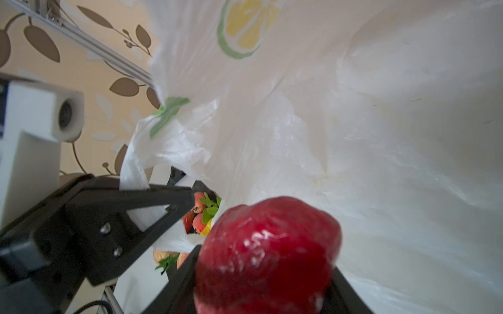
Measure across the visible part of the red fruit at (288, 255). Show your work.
Actual size ≈ 5.6 cm
Edge pixels: (198, 255), (337, 255)
Apparent size = 337 - 198 = 139 px
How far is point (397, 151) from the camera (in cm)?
20.5
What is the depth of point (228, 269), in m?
0.066
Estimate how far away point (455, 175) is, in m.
0.172
